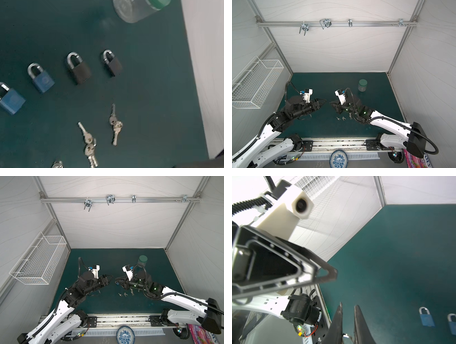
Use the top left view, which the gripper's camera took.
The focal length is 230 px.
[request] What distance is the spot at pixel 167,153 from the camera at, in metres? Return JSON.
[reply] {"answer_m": 0.562}
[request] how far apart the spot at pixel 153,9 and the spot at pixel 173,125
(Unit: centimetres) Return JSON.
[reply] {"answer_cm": 29.0}
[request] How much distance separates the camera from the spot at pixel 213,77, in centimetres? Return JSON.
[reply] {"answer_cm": 76.4}
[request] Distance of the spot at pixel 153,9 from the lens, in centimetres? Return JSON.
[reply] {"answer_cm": 49.3}
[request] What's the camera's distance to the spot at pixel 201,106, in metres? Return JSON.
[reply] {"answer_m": 0.795}
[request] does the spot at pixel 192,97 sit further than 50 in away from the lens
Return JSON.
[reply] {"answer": false}
